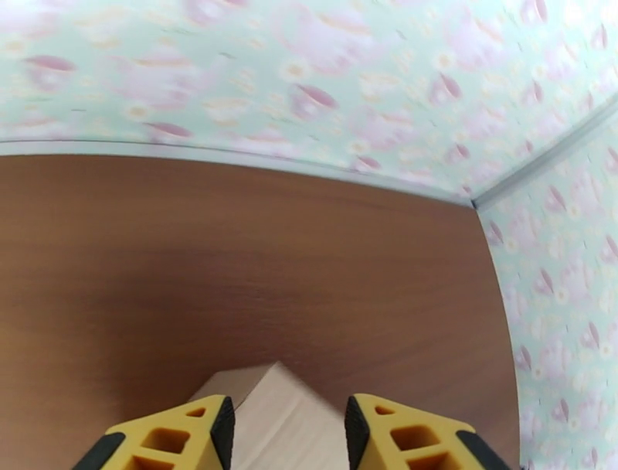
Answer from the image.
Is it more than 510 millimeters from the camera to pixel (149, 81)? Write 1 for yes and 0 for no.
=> 0
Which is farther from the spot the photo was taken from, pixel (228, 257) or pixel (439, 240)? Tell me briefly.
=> Probably pixel (439, 240).
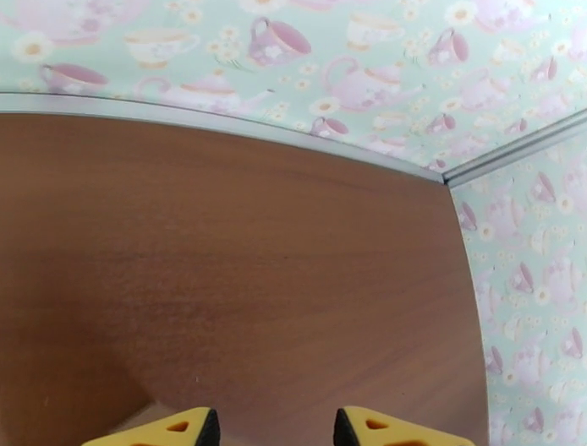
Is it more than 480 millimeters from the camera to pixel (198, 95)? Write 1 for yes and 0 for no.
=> 0
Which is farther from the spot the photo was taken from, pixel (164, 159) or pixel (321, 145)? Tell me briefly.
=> Probably pixel (321, 145).
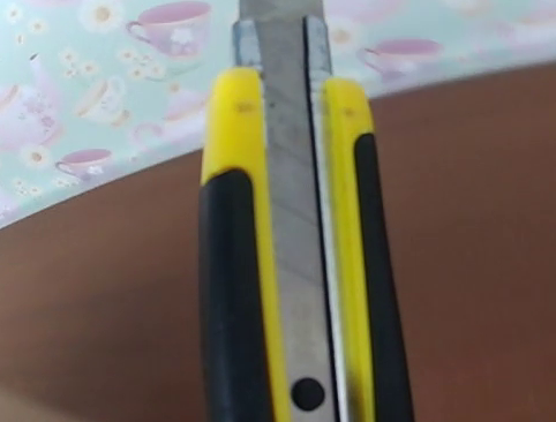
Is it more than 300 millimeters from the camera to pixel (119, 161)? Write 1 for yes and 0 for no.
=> 1
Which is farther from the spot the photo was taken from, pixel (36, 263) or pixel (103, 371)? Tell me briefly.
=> Probably pixel (36, 263).
